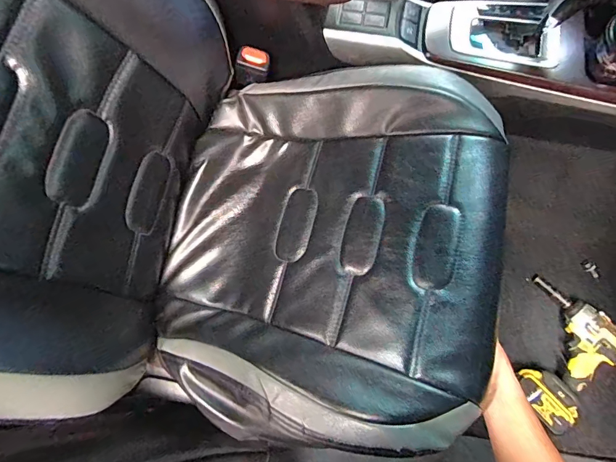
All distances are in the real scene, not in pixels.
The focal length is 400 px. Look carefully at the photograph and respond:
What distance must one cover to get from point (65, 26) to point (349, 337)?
0.487 metres

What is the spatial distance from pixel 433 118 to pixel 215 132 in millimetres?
337

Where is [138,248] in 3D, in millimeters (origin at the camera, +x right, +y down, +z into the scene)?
(-229, 24, 559)

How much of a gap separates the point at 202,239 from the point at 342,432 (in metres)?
0.347

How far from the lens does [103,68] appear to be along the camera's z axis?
0.498 meters

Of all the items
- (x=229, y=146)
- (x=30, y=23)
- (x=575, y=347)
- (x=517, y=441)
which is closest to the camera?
(x=30, y=23)

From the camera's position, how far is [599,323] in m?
0.722

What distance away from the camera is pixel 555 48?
0.581 metres

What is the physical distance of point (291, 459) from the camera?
73.0 centimetres

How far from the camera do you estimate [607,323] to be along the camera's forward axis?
2.358 ft

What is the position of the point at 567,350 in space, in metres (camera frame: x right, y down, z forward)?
(0.505, 0.233, 0.741)

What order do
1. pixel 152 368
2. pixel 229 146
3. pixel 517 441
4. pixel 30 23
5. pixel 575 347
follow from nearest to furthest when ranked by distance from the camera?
pixel 30 23 < pixel 517 441 < pixel 152 368 < pixel 229 146 < pixel 575 347

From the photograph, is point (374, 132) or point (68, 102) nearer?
point (68, 102)

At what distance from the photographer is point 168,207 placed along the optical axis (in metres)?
0.612

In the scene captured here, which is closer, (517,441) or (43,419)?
(43,419)

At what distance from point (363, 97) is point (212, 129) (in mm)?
242

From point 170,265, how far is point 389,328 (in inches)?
13.43

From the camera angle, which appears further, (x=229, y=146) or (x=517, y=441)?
(x=229, y=146)

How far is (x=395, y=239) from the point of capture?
1.766ft

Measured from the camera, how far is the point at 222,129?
2.123 feet

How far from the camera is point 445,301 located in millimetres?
492

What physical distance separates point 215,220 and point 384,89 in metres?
0.325

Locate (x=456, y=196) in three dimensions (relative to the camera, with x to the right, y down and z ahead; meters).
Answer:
(0.204, -0.048, 0.532)
